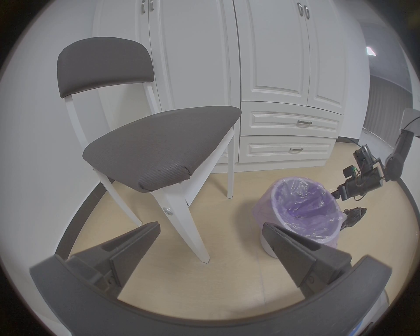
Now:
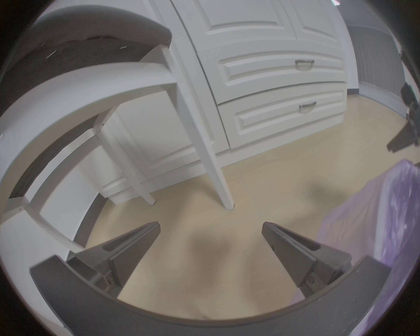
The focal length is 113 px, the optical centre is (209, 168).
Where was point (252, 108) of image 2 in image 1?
[260, 143]
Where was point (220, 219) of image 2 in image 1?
[223, 202]
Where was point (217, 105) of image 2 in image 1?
[240, 136]
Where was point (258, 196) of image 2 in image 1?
[247, 195]
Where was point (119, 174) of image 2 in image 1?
hidden
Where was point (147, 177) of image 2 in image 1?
hidden
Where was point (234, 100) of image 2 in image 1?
[251, 136]
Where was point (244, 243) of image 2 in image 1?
[235, 216]
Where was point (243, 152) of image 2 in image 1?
[245, 167]
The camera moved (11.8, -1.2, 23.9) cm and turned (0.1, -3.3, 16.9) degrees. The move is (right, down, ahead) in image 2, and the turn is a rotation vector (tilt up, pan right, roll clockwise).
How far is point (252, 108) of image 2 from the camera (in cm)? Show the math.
Same point in image 1: (260, 143)
Lens distortion: too large to triangulate
Depth by eye ≈ 36.7 cm
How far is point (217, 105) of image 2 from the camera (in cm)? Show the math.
Same point in image 1: (240, 136)
Lens distortion: too large to triangulate
Depth by eye ≈ 35.2 cm
